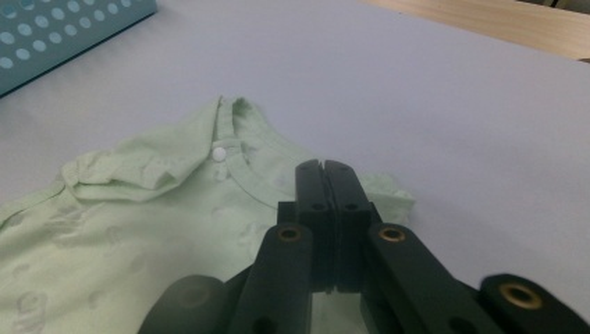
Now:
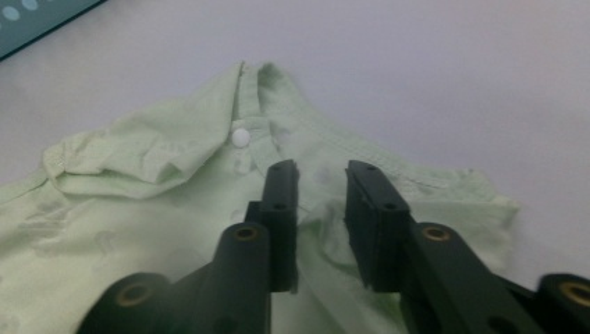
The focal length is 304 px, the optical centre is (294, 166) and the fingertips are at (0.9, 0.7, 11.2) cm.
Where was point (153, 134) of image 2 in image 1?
[151, 152]
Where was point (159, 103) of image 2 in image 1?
[154, 128]
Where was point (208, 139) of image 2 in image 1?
[194, 155]
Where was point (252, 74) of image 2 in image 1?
[228, 106]
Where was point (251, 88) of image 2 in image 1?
[227, 116]
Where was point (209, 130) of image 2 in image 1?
[195, 148]
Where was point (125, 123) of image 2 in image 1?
[127, 144]
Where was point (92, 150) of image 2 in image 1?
[101, 166]
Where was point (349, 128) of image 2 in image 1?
[301, 146]
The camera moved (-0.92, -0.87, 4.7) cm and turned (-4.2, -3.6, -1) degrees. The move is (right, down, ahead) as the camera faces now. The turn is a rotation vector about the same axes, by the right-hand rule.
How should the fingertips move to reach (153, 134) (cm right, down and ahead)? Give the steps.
Same point in image 1: (151, 152)
Lens distortion: small
With the camera's turn undone = (151, 152) rotated by (4.2, 3.6, 1) degrees = (173, 128)
Shift in x = 173 - 153 = 20 px
Pixels from centre = 173 - 294 = -121 px
Depth = (focal length × move right - pixels from centre × move ahead) / shift = (304 × (-0.92) - (-121) × 4.7) / 20 = (-279.68 - (-568.7)) / 20 = 289.02 / 20 = 14.5 cm
Right of the camera = (x - centre x) × depth / focal length = (153 - 294) × 14.5 / 304 = -6.7 cm
Down from the camera = (y - centre y) × depth / focal length = (134 - 166) × 14.5 / 304 = -1.5 cm
Offset = (right, down, depth) - fingertips = (-6.7, -1.5, 14.5) - (0.9, 0.7, 11.2) = (-7.6, -2.2, 3.3) cm
Between the fingers? no
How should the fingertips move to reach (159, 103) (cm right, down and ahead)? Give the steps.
Same point in image 1: (154, 128)
Lens distortion: small
With the camera's turn undone = (154, 128) rotated by (4.2, 3.6, 1) degrees = (176, 104)
Shift in x = 176 - 159 = 17 px
Pixels from centre = 176 - 294 = -118 px
Depth = (focal length × move right - pixels from centre × move ahead) / shift = (304 × (-0.92) - (-118) × 4.7) / 17 = (-279.68 - (-554.6)) / 17 = 274.92 / 17 = 16.2 cm
Right of the camera = (x - centre x) × depth / focal length = (159 - 294) × 16.2 / 304 = -7.2 cm
Down from the camera = (y - centre y) × depth / focal length = (103 - 166) × 16.2 / 304 = -3.4 cm
Offset = (right, down, depth) - fingertips = (-7.2, -3.4, 16.2) - (0.9, 0.7, 11.2) = (-8.1, -4.1, 5.0) cm
Between the fingers? no
